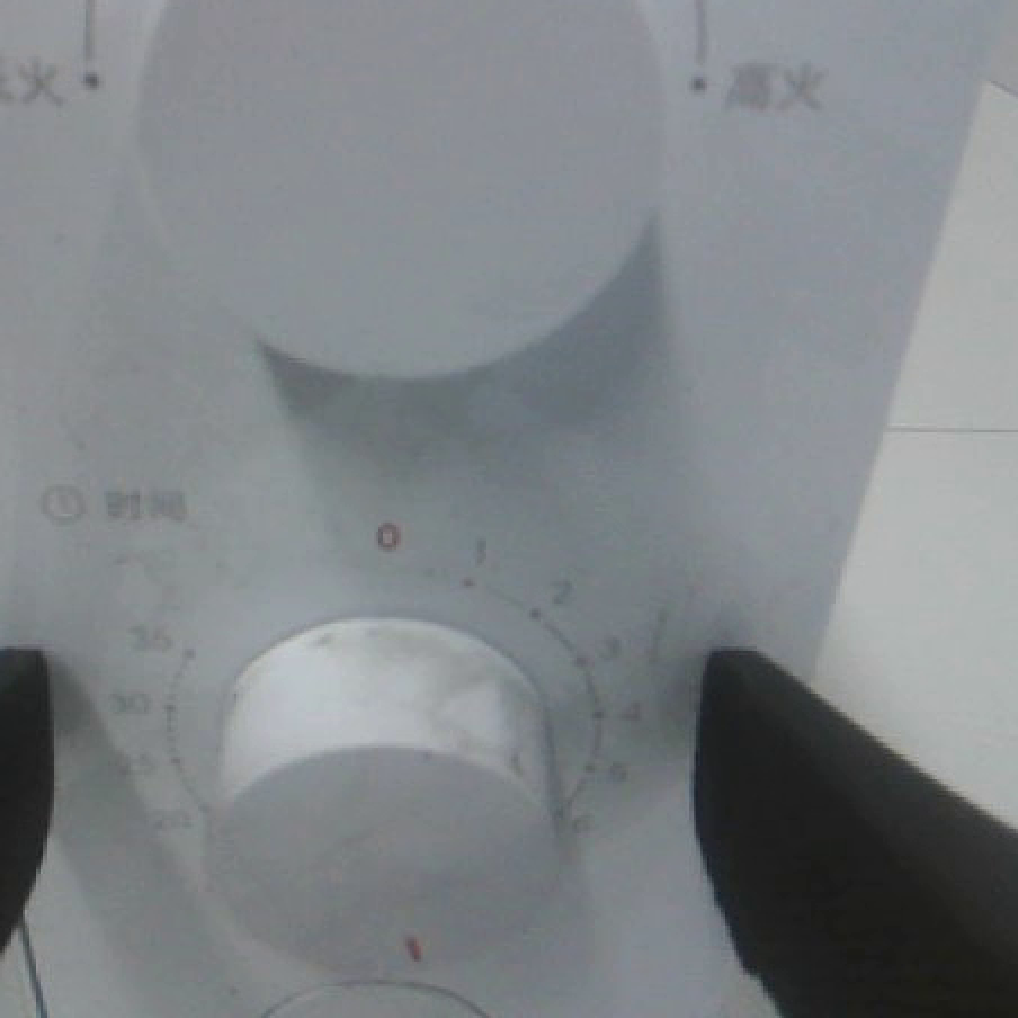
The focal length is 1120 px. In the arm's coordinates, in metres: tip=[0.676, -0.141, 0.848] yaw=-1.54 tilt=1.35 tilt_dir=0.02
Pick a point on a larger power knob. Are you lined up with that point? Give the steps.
Larger power knob: pixel (399, 152)
Where the gripper would land if lowered straight down: (380, 728)
Gap right in the picture ≈ -0.002 m
Gap up in the picture ≈ -0.008 m, ignoring height (the point only appears above the landing spot because of the viewpoint)
Picture right, in the arm's axes = (cos(yaw), sin(yaw)) = (cos(-1.54), sin(-1.54)) = (0.031, -1.000)
Picture up, in the arm's axes = (-sin(yaw), cos(yaw)) = (1.000, 0.031)
Move = gap right × picture right + gap up × picture up = -0.002 × (0.031, -1.000) + (-0.008) × (1.000, 0.031) = (-0.008, 0.002) m
Target = tip + move = (0.676, -0.141) + (-0.008, 0.002) = (0.668, -0.139) m
Distance to move = √((-0.008)² + 0.002²) = 0.008 m
Lined up (within 0.02 m)? 0.008 < 0.02, so yes
